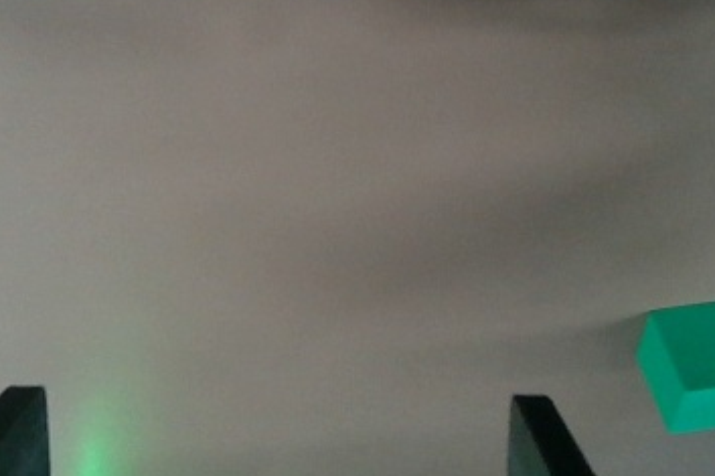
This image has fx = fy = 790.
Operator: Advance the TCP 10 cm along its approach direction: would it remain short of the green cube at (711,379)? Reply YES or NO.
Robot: YES
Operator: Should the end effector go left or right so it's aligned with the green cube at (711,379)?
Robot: right
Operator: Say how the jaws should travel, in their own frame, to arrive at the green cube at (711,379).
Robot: 21.0 cm right, 8.4 cm down, 23.7 cm forward
